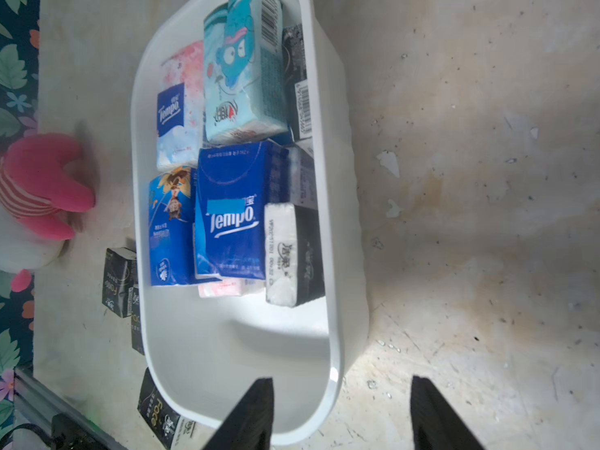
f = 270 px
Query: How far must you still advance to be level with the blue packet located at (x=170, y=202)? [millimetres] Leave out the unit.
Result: 107
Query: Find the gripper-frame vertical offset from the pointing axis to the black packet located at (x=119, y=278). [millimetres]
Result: down: 78
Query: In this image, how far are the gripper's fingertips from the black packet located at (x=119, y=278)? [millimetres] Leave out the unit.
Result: 301
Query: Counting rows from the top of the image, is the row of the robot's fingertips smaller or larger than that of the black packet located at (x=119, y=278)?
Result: Larger
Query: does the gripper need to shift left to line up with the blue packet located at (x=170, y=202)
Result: Yes
